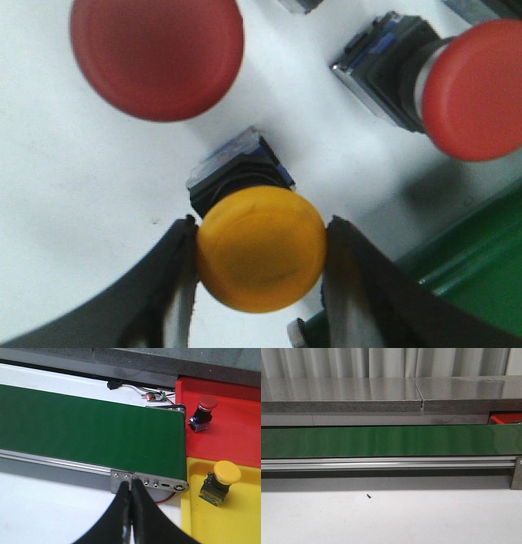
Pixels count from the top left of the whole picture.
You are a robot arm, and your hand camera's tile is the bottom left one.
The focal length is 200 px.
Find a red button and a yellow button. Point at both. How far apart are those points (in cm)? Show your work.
Red button: at (206, 403), depth ≈ 38.7 cm
Yellow button: at (226, 473), depth ≈ 28.5 cm
Difference across the image ≈ 11.8 cm
Depth difference = 38.7 - 28.5 = 10.2 cm
Distance = √(difference across the image² + depth difference²) = √(11.8² + 10.2²) = 15.6 cm
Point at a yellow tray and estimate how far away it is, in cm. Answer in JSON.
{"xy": [240, 523], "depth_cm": 31.5}
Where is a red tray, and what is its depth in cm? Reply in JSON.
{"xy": [232, 442], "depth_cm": 42.7}
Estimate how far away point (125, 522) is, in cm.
7.3
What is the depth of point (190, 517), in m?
0.294
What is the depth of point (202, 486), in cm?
33.3
